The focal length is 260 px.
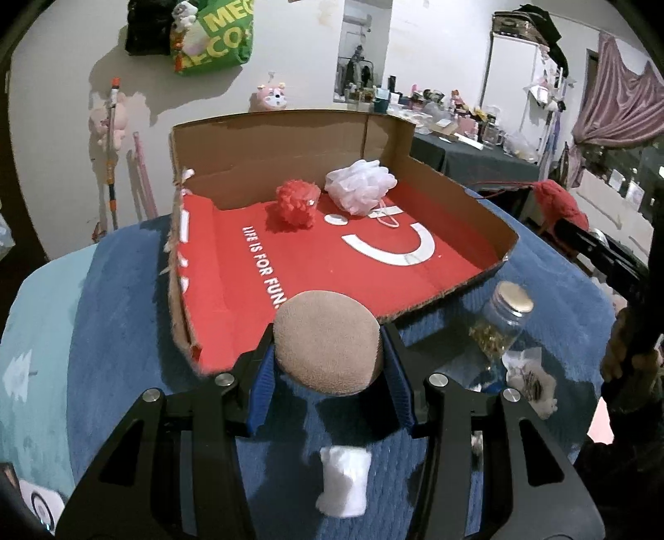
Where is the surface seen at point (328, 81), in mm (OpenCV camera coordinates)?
(-6, -905, 1033)

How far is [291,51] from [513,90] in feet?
5.207

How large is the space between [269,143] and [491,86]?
2082mm

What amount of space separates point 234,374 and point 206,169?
0.297m

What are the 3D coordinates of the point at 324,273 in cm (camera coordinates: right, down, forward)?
(-0.5, 0.9, 26.2)

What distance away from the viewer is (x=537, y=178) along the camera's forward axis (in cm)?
128.3

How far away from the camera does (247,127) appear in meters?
0.283

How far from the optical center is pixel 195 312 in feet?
0.578

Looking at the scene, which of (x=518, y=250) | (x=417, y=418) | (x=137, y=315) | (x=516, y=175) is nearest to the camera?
(x=417, y=418)

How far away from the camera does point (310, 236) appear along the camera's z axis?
31.0cm

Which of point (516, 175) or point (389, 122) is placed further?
point (516, 175)

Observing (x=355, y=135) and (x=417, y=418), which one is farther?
(x=355, y=135)

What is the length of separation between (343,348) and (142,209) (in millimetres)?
1301

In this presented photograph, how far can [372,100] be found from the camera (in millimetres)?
1088

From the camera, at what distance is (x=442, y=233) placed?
34.3 cm

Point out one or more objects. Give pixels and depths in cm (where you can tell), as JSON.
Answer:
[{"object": "white mesh bath puff", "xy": [359, 185]}, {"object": "red pom-pom", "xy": [297, 204], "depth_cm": 29.0}, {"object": "open cardboard box", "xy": [465, 200], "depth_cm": 31.1}, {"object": "tan round sponge", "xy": [328, 341], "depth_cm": 10.4}, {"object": "blue cloth", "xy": [116, 353]}, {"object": "glass jar", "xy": [502, 320]}]

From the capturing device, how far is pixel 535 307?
255mm

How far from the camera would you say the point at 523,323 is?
0.154 m
